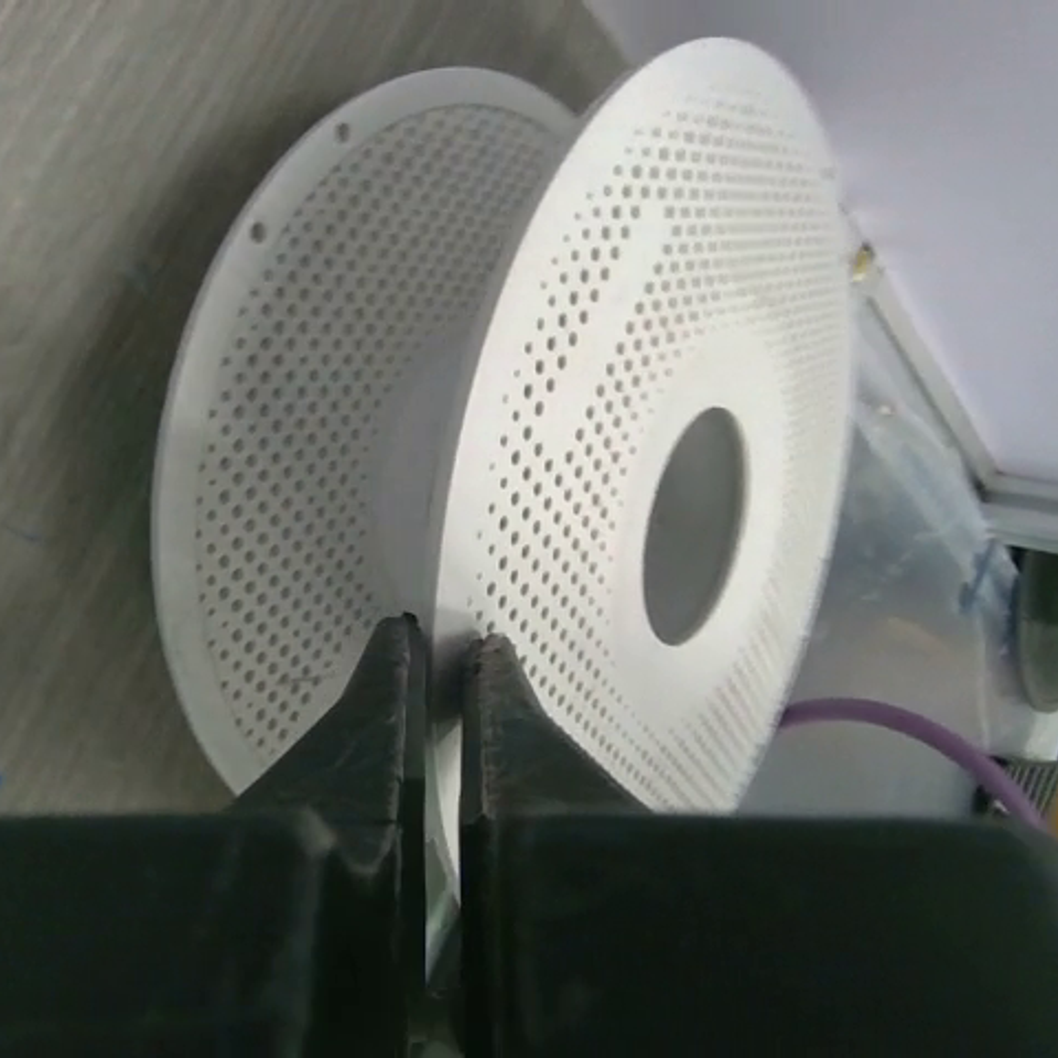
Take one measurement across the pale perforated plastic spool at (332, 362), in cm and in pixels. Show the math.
Physical span ≈ 15.1 cm
Endpoints: (201, 741), (434, 70)
Span in pixels = √((434 − 201)² + (741 − 70)²) = 710 px
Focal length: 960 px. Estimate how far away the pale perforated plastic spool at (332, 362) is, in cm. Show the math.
Distance from the camera = focal length × physical span ÷ span in pixels = 960 × 15.1 ÷ 710 = 20.4 cm
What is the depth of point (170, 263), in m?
0.21
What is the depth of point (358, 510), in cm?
19.3
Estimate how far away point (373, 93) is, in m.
0.20
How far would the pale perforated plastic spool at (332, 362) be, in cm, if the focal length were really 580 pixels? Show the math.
Distance from the camera = focal length × physical span ÷ span in pixels = 580 × 15.1 ÷ 710 = 12.3 cm
